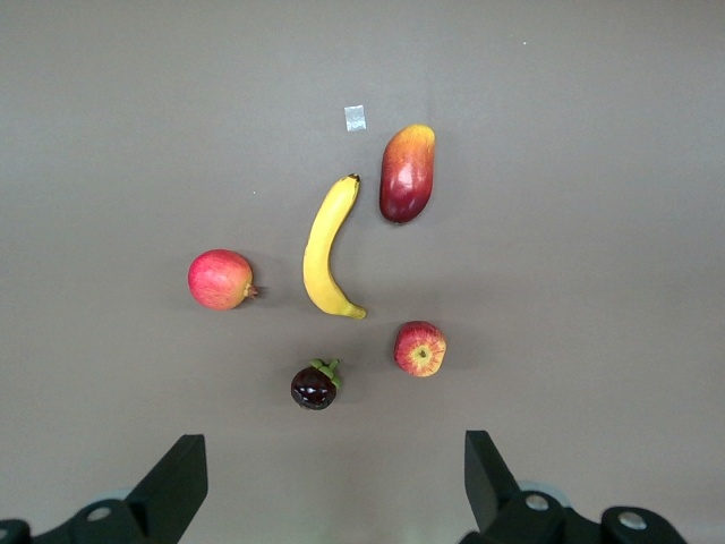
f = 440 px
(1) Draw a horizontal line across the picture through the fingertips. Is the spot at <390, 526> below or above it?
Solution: below
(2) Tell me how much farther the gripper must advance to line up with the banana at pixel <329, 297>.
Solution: 408 millimetres
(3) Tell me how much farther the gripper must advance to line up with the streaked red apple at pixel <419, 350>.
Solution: 383 millimetres
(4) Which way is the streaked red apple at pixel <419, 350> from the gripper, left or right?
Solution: right
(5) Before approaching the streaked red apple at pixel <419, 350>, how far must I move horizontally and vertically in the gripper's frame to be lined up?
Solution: right: 77 millimetres / down: 64 millimetres
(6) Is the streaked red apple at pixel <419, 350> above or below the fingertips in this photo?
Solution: above
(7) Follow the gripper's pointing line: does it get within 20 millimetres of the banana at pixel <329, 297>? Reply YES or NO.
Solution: NO
